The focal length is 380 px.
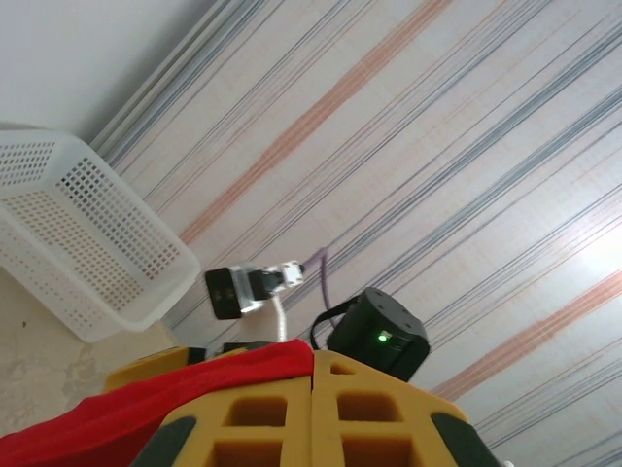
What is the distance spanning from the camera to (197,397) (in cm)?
7.0

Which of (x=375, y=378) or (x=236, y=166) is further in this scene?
(x=236, y=166)

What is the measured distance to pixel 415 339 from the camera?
298 millimetres

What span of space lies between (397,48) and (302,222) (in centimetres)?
34.0

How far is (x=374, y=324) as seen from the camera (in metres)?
0.293

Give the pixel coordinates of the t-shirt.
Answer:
(146, 404)

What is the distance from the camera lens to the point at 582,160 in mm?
588

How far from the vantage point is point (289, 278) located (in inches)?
11.79

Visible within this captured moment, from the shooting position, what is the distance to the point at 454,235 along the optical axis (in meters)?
0.643

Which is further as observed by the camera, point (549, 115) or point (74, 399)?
point (549, 115)

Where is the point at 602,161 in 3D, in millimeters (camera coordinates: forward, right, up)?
(583, 459, 107)

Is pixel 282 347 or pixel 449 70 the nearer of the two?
pixel 282 347

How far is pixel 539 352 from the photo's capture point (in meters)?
0.627

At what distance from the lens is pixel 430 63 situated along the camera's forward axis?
0.627m

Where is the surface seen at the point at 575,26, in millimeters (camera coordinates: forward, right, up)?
(575, 412, 313)

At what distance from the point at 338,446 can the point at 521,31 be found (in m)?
0.722

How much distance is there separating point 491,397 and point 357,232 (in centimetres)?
36.9

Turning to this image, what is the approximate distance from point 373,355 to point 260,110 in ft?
1.755
